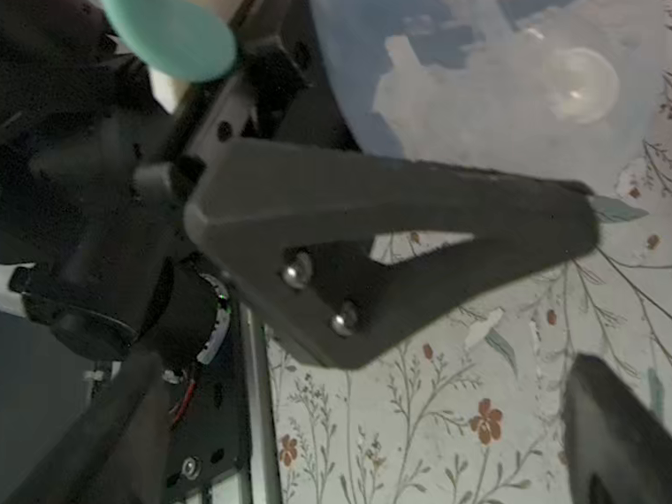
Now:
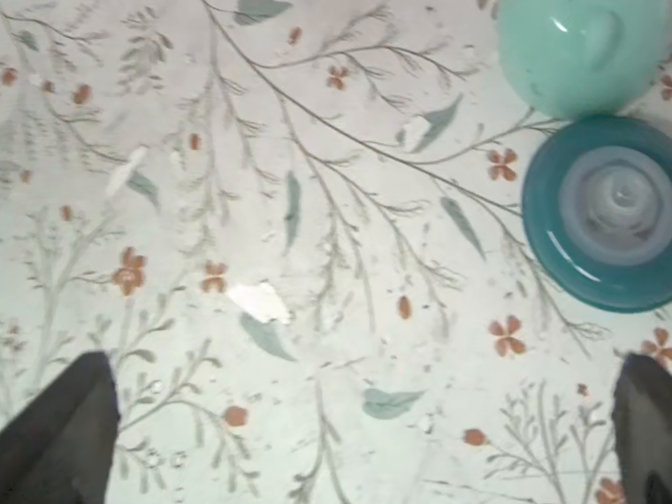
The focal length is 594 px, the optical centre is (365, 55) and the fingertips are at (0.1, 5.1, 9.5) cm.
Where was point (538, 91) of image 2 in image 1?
out of view
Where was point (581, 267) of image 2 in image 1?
out of view
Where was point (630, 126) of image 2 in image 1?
out of view
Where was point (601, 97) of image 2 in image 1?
out of view
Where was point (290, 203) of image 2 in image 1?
[652, 400]
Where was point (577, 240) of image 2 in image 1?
out of view
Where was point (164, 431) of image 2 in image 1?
out of view
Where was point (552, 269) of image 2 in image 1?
out of view
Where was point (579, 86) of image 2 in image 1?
out of view
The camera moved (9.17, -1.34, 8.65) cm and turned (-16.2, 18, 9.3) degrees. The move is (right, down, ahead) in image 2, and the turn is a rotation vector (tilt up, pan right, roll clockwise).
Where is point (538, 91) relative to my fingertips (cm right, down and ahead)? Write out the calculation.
Same point in image 1: out of view, so can't triangulate
Estimated depth ≈ 23.7 cm
Right of the camera = (x - centre x) * depth / focal length = (538 - 365) * 23.7 / 594 = 6.9 cm
Down from the camera = (y - centre y) * depth / focal length = (91 - 55) * 23.7 / 594 = 1.4 cm
From the fingertips = (right, down, depth) - fingertips = (6.9, 1.4, 23.7) - (0.1, 5.1, 9.5) = (6.8, -3.7, 14.2) cm
Between the fingers? no
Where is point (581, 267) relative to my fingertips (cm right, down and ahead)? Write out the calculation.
Same point in image 1: out of view, so can't triangulate
Estimated depth ≈ 21.5 cm
Right of the camera ≈ 7.8 cm
Down from the camera ≈ 7.2 cm
From the fingertips = (right, down, depth) - fingertips = (7.8, 7.2, 21.5) - (0.1, 5.1, 9.5) = (7.7, 2.1, 12.0) cm
Between the fingers? no
